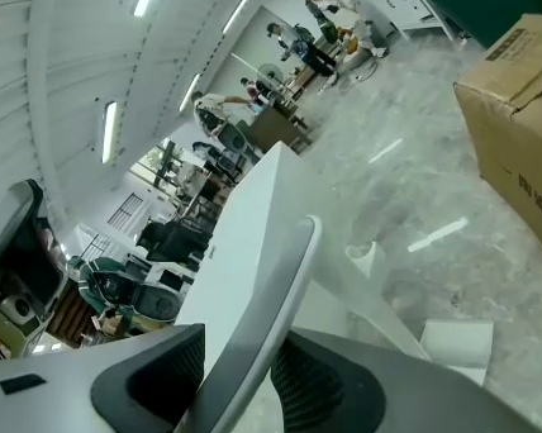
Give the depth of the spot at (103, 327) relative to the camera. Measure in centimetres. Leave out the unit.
196.9

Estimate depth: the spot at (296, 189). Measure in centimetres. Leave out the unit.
108.0

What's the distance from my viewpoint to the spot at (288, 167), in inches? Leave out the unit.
45.8

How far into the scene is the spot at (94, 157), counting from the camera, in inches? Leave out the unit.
102.5

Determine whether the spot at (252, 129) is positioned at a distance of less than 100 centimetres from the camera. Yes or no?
no

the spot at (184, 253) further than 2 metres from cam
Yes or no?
no

